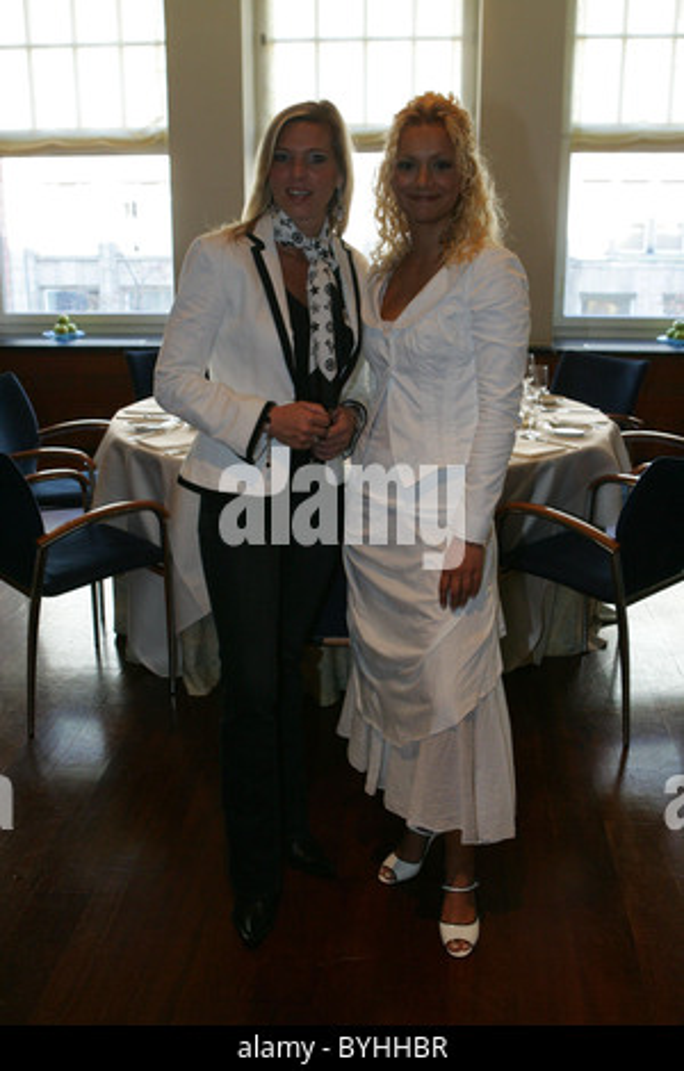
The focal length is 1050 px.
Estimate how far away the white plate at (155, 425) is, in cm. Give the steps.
Edges: (130, 430), (180, 423)
True size ≈ 17.7 cm
Apparent size = sqrt((180 - 130)^2 + (430 - 423)^2) = 50 px
Distance from the camera = focal length * true size / apparent size = 1050 * 17.7 / 50 = 371.7 cm
